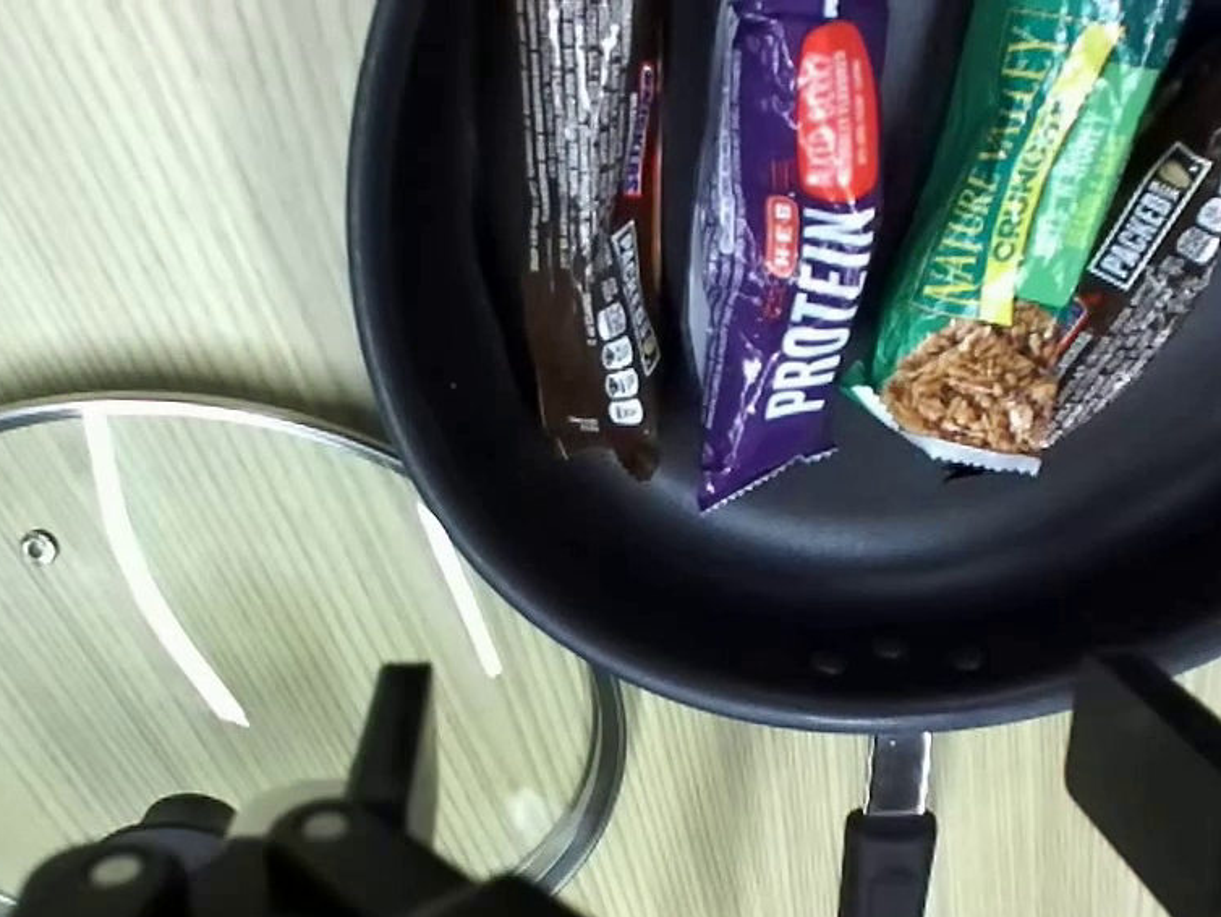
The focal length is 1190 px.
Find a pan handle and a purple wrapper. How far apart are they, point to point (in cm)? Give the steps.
Pan handle: pixel (888, 882), depth ~ 36.9 cm
Purple wrapper: pixel (789, 243), depth ~ 27.0 cm
Gap across the image ~ 17.8 cm
Depth gap = 36.9 - 27.0 = 9.9 cm
Straight-line distance = sqrt(gap across the image**2 + depth gap**2) = sqrt(17.8**2 + 9.9**2) = 20.4 cm
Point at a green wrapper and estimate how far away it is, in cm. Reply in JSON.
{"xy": [1024, 162], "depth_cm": 26.2}
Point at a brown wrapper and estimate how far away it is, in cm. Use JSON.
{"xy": [1169, 217], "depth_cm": 27.3}
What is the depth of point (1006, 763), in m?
0.44
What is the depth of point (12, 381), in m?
0.33
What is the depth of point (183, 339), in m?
0.32
